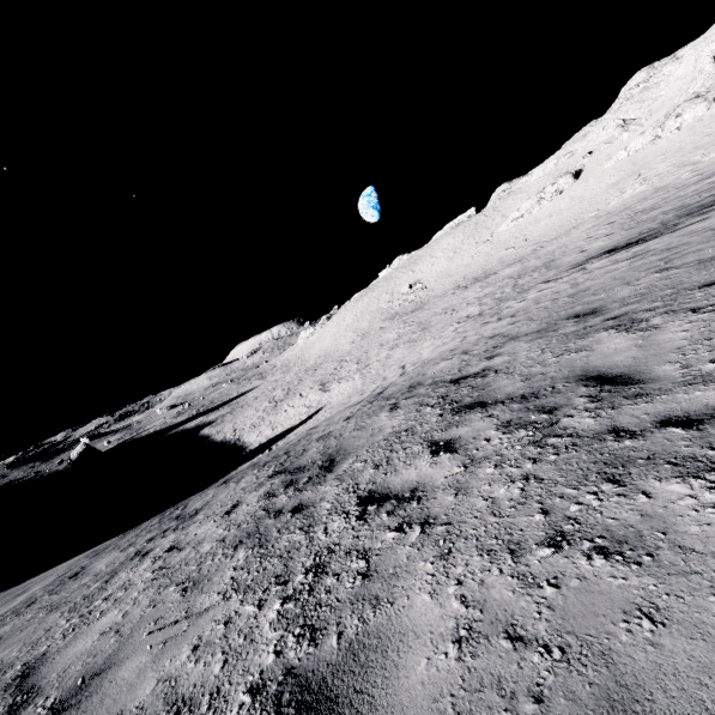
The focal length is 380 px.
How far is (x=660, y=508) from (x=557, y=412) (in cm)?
186

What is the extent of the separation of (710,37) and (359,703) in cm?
7642

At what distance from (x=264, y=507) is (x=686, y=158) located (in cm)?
4848

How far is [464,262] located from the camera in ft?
203

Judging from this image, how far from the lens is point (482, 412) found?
498cm

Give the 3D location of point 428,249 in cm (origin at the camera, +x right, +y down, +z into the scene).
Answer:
(1450, -2198, 7766)

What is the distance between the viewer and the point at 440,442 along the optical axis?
4.70 metres

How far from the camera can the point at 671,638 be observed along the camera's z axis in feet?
4.93

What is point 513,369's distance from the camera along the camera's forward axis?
623 centimetres

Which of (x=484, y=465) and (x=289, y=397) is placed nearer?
(x=484, y=465)

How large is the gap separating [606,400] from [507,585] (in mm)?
2383

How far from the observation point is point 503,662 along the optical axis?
173cm

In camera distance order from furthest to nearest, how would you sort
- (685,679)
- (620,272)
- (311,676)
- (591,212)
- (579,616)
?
(591,212), (620,272), (311,676), (579,616), (685,679)

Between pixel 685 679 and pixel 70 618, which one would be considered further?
pixel 70 618

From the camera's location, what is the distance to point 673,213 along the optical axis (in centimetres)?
2011

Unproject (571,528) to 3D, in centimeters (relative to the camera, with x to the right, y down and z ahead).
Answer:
(131, 104, 231)

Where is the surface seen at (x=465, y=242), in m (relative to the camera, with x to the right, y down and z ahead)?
(19.21, -20.42, 67.50)

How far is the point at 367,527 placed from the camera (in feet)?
11.7

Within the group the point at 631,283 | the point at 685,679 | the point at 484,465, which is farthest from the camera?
the point at 631,283

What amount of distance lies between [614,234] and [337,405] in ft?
75.7

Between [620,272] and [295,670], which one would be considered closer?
[295,670]

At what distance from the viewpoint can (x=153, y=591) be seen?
15.0 feet

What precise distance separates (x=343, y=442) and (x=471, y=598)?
17.3 feet
